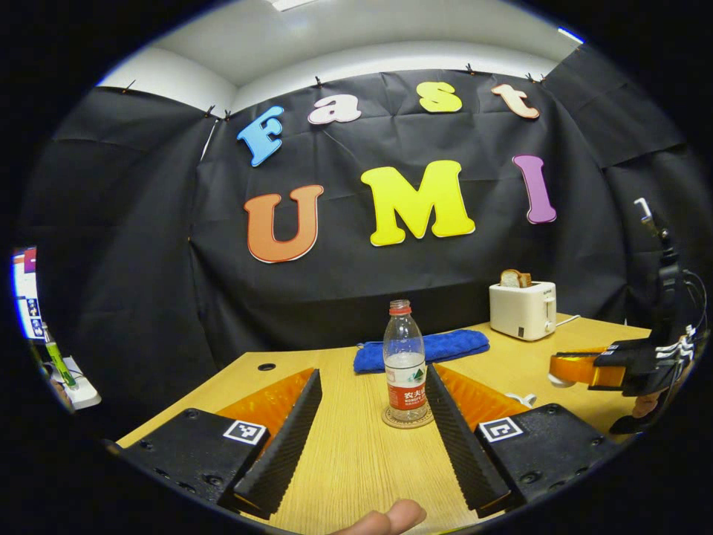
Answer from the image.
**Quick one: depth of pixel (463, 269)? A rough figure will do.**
26 inches.

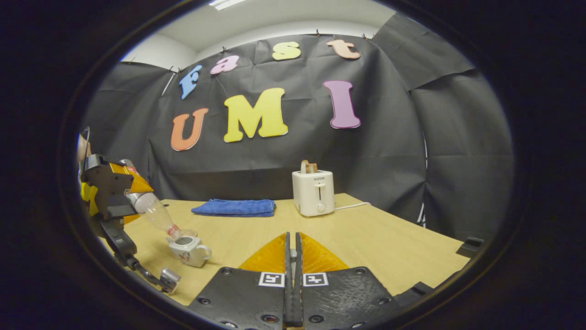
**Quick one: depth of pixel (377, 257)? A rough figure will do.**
8 inches.

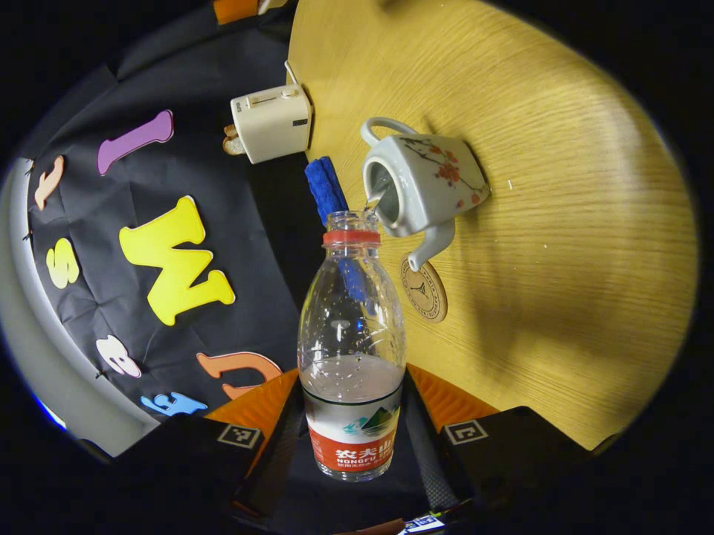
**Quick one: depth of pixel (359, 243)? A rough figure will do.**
4 inches.

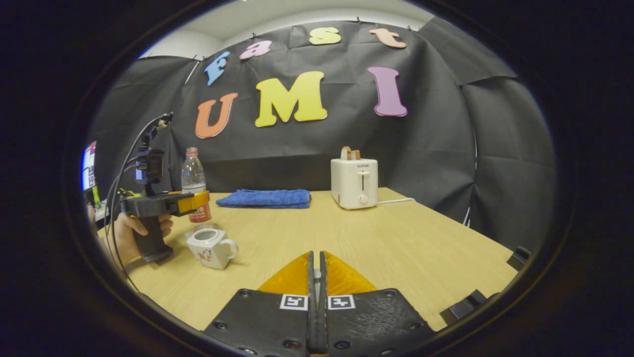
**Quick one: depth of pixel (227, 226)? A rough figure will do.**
14 inches.

